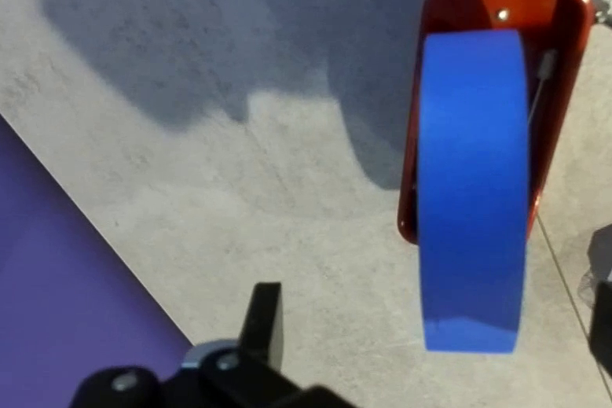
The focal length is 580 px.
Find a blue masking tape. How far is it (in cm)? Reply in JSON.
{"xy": [474, 104], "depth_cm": 13.1}
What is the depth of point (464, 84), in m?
0.134
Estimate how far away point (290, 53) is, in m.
0.239
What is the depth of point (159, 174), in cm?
29.1
